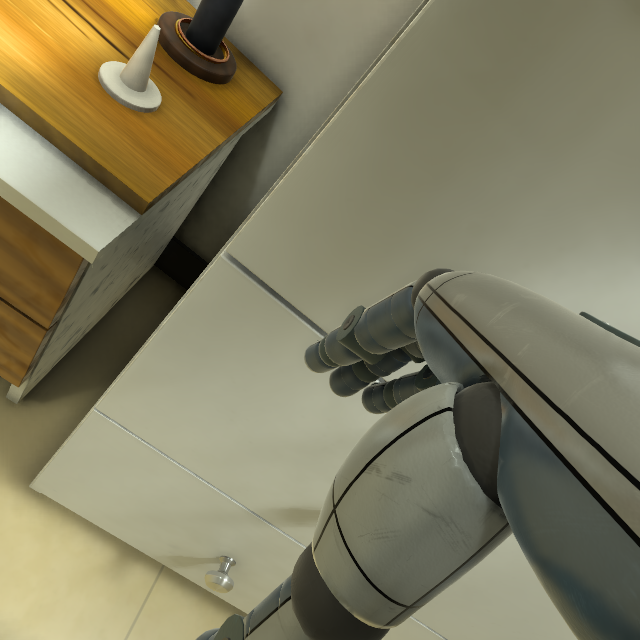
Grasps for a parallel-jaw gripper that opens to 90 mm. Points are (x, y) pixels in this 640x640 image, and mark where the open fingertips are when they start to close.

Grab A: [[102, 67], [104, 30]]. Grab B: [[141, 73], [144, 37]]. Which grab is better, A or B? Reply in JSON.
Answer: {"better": "B", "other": "misses"}

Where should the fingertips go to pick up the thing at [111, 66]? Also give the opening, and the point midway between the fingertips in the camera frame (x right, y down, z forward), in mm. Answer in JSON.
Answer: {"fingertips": [[126, 43], [163, 67]], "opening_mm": 36, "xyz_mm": [-163, -246, 441]}

